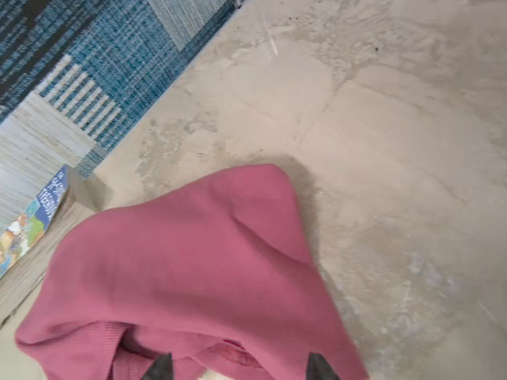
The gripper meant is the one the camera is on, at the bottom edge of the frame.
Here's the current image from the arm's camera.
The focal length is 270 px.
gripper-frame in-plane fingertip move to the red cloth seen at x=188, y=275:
left 1.3 inches, down 1.3 inches
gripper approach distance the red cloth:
3.6 inches
